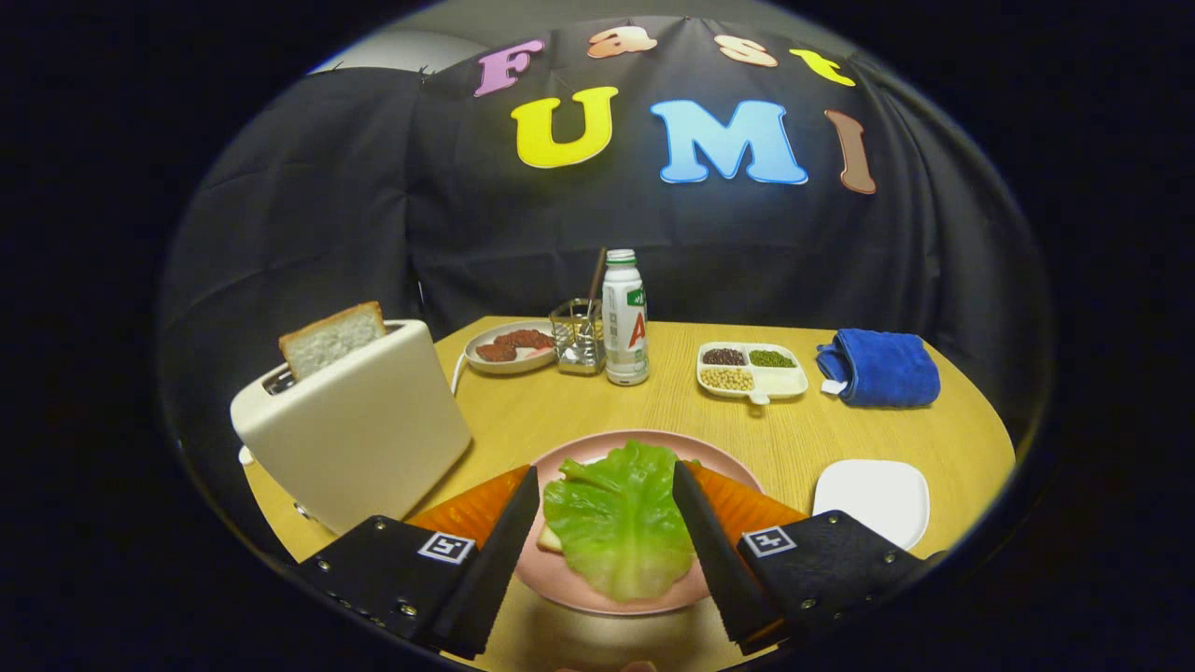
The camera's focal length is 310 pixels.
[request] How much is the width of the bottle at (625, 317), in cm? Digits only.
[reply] 5.7
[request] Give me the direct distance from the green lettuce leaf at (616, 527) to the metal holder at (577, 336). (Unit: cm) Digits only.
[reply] 32.5
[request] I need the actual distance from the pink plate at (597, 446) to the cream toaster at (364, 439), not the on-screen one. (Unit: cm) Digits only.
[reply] 21.1
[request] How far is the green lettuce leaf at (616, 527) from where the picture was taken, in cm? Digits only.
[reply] 17.3
